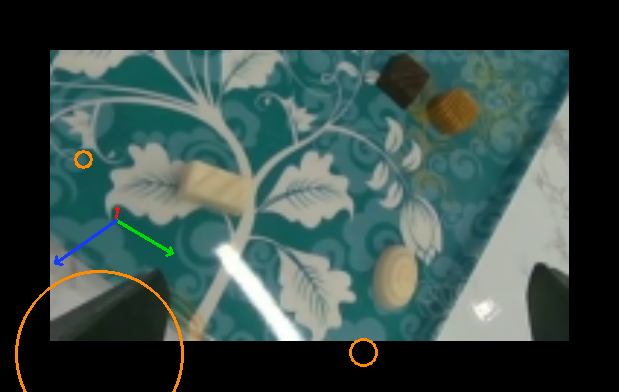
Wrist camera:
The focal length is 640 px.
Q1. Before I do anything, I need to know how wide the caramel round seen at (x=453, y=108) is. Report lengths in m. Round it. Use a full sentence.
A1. Width-wise, the caramel round seen at (x=453, y=108) comes in at 0.03 m.

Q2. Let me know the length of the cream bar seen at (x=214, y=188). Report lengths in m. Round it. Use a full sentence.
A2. The true length of the cream bar seen at (x=214, y=188), not its pixel size, is 0.04 m.

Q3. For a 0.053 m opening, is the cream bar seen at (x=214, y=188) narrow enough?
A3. yes

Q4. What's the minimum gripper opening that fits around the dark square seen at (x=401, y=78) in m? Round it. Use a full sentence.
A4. The dark square seen at (x=401, y=78) measures 0.03 m across.

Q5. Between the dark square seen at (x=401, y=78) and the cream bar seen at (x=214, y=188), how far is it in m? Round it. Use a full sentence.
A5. The vector from the cream bar seen at (x=214, y=188) to the dark square seen at (x=401, y=78) has a length of 0.14 m.

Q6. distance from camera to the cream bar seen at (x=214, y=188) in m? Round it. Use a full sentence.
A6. Relative to the camera, the cream bar seen at (x=214, y=188) sits at a depth of 0.33 m.

